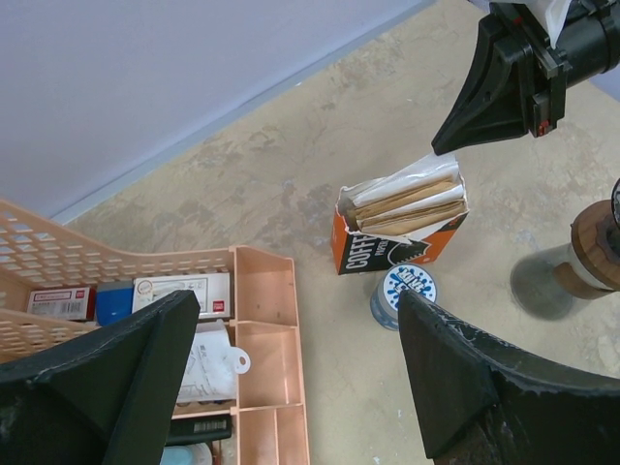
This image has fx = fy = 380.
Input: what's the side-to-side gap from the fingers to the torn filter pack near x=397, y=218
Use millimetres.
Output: The lateral move that lines the hand up with the torn filter pack near x=397, y=218 is 97 mm to the right.
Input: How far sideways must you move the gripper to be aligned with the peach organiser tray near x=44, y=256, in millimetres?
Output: In the left-right direction, the peach organiser tray near x=44, y=256 is displaced from the claw by 264 mm to the left.
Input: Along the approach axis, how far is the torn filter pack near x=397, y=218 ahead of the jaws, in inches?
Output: Measured along the approach axis, the fingertips are short of the torn filter pack near x=397, y=218 by 7.9 in.
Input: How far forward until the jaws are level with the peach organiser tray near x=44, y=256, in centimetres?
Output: Depth-wise, along the approach, the peach organiser tray near x=44, y=256 lies in front of the fingers by 15.8 cm.
